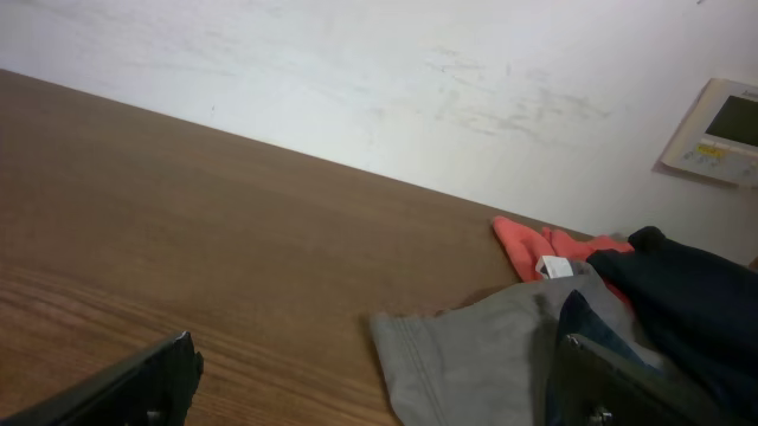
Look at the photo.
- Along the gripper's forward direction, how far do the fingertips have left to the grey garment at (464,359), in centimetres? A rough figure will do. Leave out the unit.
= 17
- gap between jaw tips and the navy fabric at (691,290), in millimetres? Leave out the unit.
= 408
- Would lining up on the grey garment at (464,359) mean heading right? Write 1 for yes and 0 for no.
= 1
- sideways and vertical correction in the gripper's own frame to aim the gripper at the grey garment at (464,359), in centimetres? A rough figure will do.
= right: 7, down: 18
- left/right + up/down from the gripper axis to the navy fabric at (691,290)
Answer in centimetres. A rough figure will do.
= right: 30, down: 15
